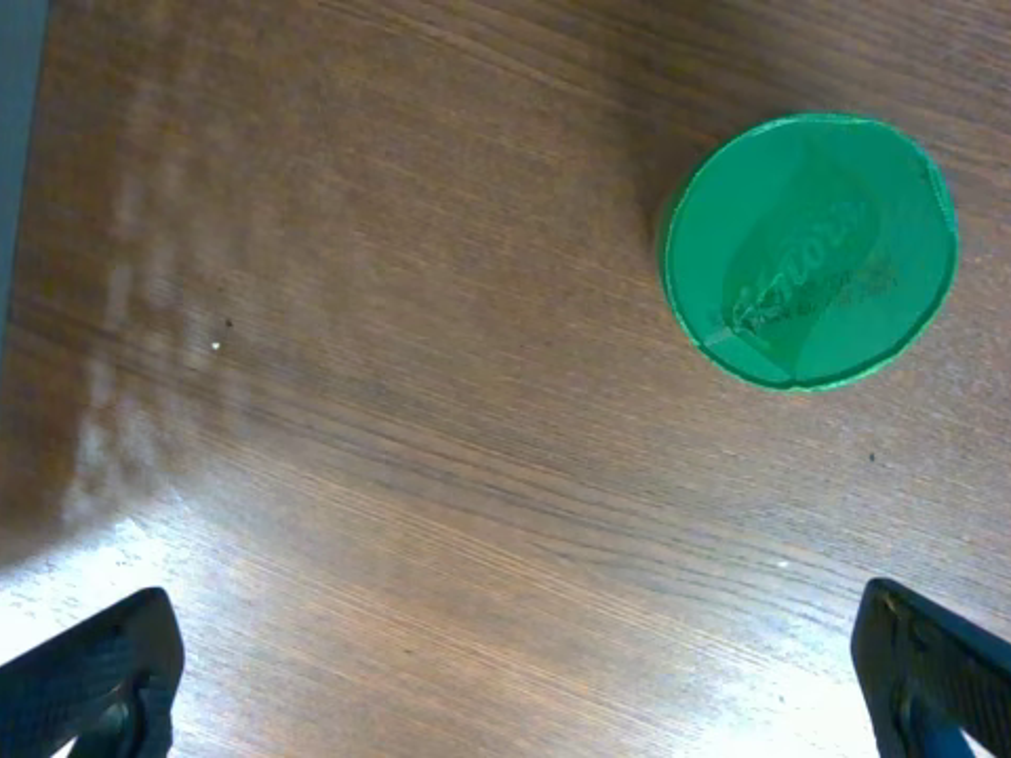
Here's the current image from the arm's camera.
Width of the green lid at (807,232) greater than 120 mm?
No
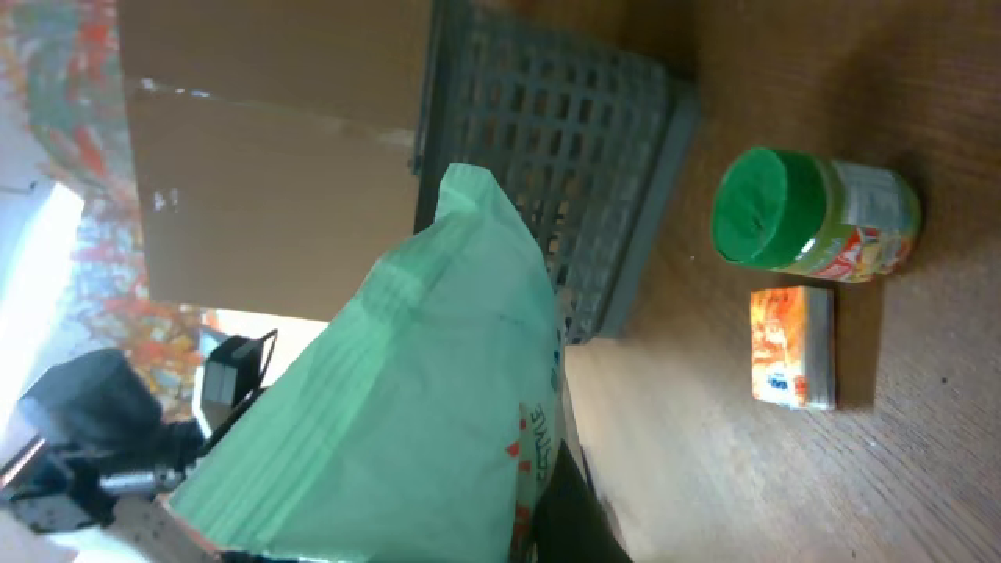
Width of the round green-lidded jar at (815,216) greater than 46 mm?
Yes
